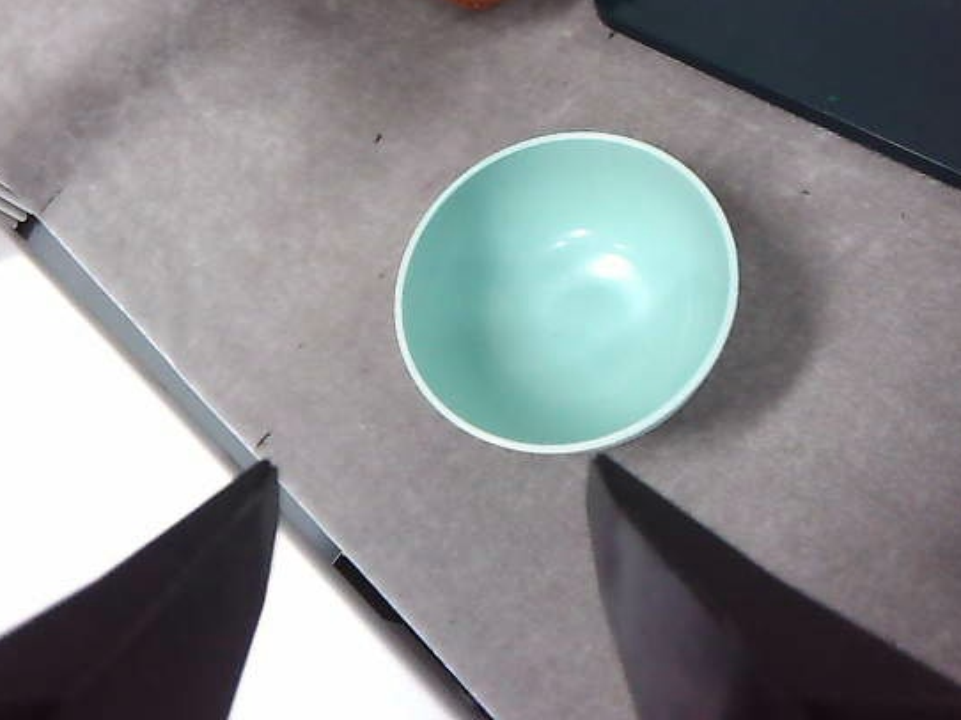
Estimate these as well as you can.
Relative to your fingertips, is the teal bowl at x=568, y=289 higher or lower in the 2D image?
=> Higher.
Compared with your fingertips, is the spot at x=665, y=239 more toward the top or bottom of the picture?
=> Top.
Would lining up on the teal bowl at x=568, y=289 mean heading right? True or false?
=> True.
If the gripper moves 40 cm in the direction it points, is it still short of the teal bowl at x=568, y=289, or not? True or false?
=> False.
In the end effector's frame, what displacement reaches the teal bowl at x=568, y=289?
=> 5.6 cm to the right, then 4.5 cm down, then 20.0 cm forward.
